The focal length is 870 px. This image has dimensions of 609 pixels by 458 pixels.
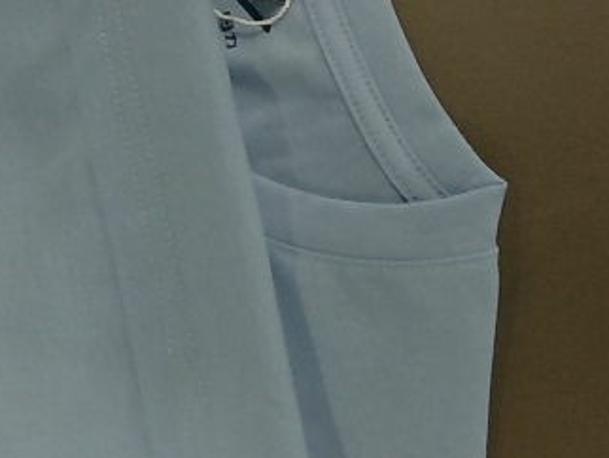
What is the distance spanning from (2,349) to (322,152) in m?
0.115

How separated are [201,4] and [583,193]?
0.421 feet

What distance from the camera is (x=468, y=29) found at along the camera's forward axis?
258 mm

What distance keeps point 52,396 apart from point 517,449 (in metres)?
0.138

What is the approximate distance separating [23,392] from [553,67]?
0.614ft

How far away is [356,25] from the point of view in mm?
261

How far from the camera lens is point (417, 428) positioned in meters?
0.255

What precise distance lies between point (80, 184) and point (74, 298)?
3.5 cm

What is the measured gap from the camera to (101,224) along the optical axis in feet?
0.887

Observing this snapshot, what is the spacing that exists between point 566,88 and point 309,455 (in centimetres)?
13.1

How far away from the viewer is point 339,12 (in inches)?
10.31

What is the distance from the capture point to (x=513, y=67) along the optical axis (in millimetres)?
256

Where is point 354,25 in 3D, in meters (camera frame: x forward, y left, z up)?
(0.261, -0.015, 0.062)

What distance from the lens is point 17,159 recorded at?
0.275 m

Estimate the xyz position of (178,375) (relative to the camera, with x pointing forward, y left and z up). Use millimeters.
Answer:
(265, 37, -43)

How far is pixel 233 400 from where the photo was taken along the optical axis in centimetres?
26.3

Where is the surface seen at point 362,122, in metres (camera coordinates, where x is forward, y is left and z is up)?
(0.259, -0.017, 0.032)

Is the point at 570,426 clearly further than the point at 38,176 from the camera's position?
No

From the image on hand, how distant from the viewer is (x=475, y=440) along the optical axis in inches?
9.96
